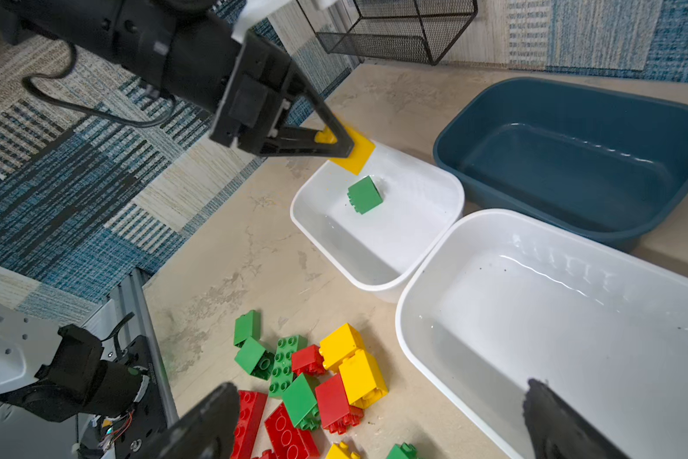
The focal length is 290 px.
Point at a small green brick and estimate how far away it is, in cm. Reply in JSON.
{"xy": [365, 198], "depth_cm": 44.5}
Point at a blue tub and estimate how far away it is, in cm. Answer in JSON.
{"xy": [580, 156], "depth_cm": 35.8}
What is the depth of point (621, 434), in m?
0.223
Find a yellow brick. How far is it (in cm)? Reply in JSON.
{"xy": [365, 385], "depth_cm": 29.2}
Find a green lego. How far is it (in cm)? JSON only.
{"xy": [292, 343], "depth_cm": 36.6}
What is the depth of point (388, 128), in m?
0.564
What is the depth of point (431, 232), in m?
0.391
